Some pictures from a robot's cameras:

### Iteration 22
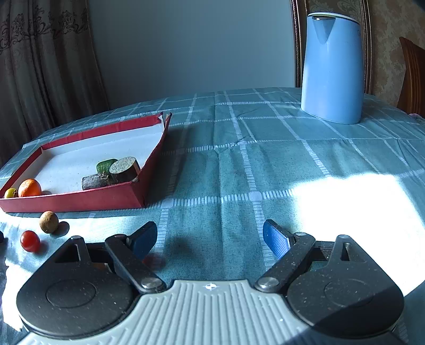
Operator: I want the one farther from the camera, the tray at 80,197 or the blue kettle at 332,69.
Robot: The blue kettle
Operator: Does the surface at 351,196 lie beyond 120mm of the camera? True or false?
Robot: True
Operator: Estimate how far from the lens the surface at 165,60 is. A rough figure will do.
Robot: 971mm

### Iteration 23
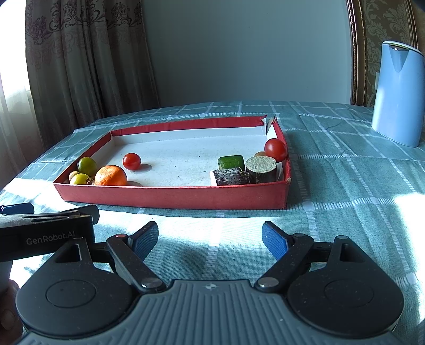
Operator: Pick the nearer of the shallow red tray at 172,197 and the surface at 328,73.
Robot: The shallow red tray at 172,197

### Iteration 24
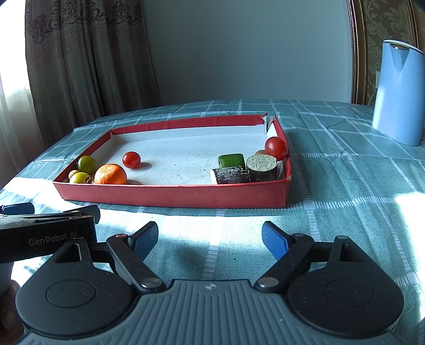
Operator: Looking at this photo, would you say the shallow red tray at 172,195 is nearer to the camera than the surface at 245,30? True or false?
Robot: True
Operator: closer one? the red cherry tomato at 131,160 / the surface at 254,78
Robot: The red cherry tomato at 131,160
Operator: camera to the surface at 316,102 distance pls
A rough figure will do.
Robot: 509mm
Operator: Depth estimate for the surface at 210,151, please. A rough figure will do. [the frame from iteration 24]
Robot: 296mm
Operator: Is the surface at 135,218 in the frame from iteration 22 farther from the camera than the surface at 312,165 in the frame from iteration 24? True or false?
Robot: False
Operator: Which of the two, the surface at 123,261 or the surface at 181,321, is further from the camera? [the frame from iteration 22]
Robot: The surface at 123,261
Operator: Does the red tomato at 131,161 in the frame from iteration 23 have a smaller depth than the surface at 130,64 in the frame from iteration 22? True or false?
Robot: True
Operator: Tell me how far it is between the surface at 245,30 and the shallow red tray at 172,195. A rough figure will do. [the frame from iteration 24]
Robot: 1060mm
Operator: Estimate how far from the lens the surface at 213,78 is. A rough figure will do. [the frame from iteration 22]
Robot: 990mm
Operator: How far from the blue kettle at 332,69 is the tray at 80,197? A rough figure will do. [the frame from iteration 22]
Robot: 440mm
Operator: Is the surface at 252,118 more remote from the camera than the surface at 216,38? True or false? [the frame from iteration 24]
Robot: False
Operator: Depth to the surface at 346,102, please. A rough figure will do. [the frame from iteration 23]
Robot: 808mm
